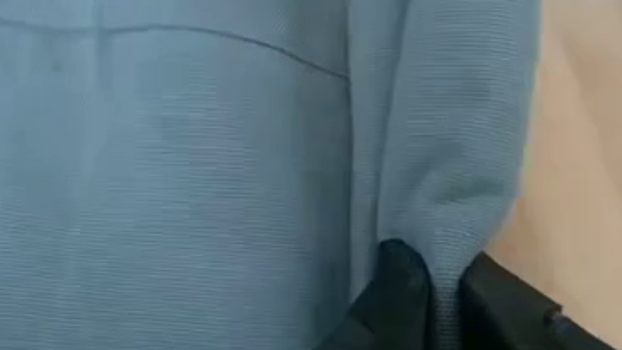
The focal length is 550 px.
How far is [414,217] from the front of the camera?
0.104 m

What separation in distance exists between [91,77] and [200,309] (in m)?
0.049

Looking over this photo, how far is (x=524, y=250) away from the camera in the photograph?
116mm

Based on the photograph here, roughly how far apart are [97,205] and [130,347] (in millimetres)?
27

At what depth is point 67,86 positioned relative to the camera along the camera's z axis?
0.369 feet

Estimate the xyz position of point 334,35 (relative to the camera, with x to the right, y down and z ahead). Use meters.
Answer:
(0.006, -0.031, 0.122)

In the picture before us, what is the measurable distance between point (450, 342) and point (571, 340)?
28 mm

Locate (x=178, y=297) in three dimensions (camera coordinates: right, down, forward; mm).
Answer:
(-24, 23, 107)

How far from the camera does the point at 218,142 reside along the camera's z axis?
11.3 cm

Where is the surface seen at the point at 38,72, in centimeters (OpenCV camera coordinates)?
(-5.1, -1.9, 11.2)

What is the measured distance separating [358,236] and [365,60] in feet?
0.122

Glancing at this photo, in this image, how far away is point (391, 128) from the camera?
111 mm

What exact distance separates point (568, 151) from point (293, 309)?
0.072 m

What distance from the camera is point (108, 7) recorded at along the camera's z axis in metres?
0.116

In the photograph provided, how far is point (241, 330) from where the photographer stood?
0.352 ft

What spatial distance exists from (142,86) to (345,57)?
0.137 feet

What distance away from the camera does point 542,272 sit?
0.116 metres

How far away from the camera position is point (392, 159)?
11.0cm
